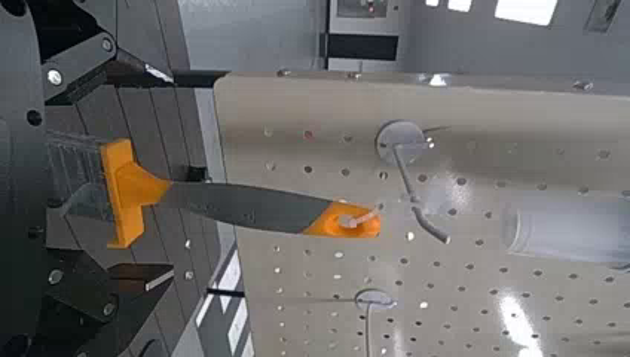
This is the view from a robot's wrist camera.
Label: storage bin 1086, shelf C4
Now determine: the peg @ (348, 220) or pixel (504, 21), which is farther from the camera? Pixel (504, 21).
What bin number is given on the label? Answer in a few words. Bin 1086
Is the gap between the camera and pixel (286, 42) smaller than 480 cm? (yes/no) Yes.
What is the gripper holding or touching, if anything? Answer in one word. Brush
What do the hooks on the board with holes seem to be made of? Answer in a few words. Metal
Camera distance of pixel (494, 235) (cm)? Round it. 26 cm.
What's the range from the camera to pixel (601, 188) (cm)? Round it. Roughly 23 cm from the viewpoint.
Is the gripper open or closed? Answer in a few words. Partly open
